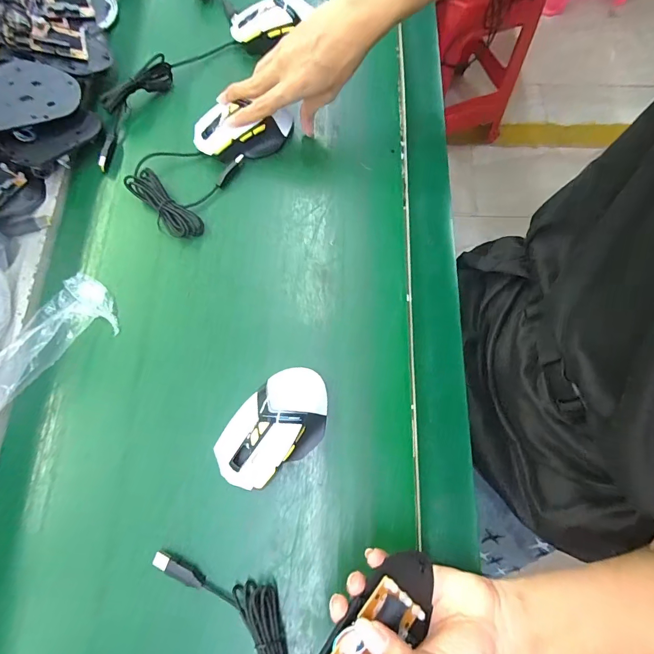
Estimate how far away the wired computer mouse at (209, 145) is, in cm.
43.4
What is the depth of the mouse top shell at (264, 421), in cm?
34.6
